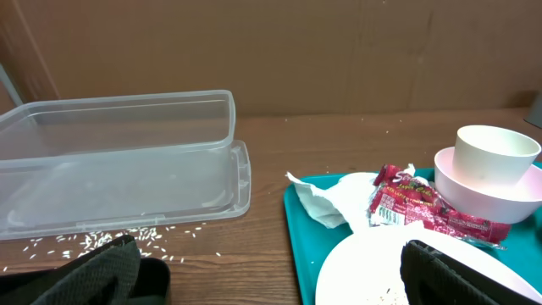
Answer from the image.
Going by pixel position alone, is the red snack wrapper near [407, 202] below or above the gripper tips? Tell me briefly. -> In the shot, the red snack wrapper near [407, 202] is above the gripper tips.
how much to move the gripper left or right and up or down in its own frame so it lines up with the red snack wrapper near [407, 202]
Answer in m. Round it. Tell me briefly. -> The gripper should go 0.15 m right and 0.10 m down.
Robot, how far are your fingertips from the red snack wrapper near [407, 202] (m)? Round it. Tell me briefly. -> About 0.25 m straight-line.
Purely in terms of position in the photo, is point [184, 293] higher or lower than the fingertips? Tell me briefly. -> In the photo, point [184, 293] appears lower than the fingertips.
